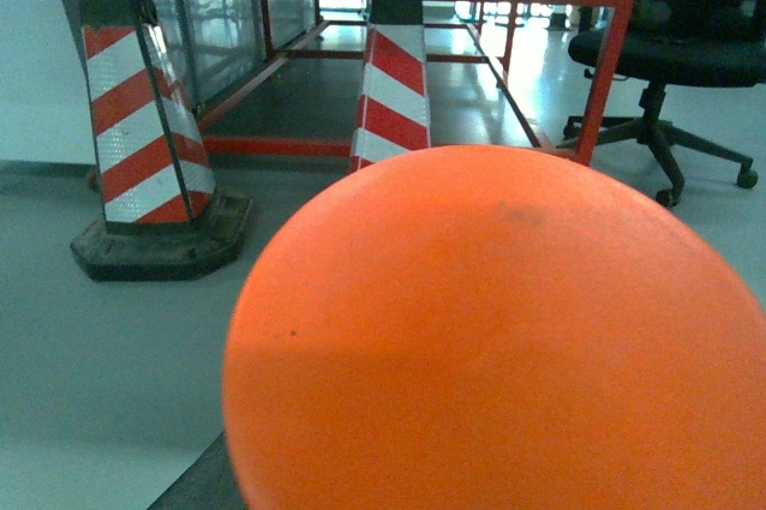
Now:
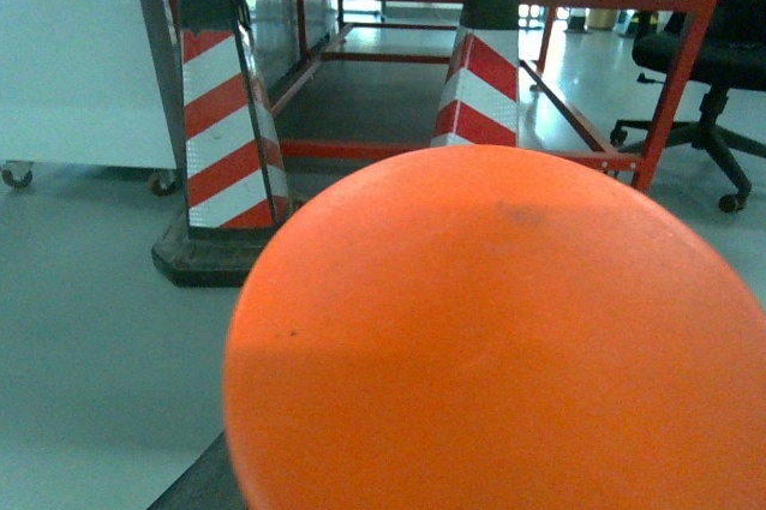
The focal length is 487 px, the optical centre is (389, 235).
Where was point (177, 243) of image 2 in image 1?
[94, 238]
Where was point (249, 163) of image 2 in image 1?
[160, 158]
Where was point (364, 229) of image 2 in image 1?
moved
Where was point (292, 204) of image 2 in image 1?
[220, 200]
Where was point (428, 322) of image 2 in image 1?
moved
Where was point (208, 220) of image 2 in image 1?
[123, 215]
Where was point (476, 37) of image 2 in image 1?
[378, 32]
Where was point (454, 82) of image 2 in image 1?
[363, 77]
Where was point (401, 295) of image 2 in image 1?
moved
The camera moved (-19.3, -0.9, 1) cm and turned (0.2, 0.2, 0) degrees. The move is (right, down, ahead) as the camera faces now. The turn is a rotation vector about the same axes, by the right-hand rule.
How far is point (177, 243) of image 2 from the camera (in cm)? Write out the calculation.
Same point in image 1: (94, 238)
Lens distortion: small
Corrected for the turn = (94, 238) rotated by (-0.2, -0.2, 0) degrees = (92, 240)
Disparity in x = 92 - 177 = -85 px
Pixels from centre = 92 - 389 = -297 px
Depth = (focal length · move right - pixels from centre · move ahead) / disparity = (487 · (-19.3) - (-297) · 1) / (-85) = (-9399.1 - (-297)) / (-85) = -9102.1 / (-85) = 107.1 cm
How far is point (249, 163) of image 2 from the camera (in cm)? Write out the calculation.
Same point in image 1: (160, 158)
Lens distortion: small
Corrected for the turn = (160, 158) rotated by (-0.2, -0.2, 0) degrees = (158, 160)
Disparity in x = 158 - 249 = -91 px
Pixels from centre = 158 - 389 = -231 px
Depth = (focal length · move right - pixels from centre · move ahead) / disparity = (487 · (-19.3) - (-231) · 1) / (-91) = (-9399.1 - (-231)) / (-91) = -9168.1 / (-91) = 100.7 cm
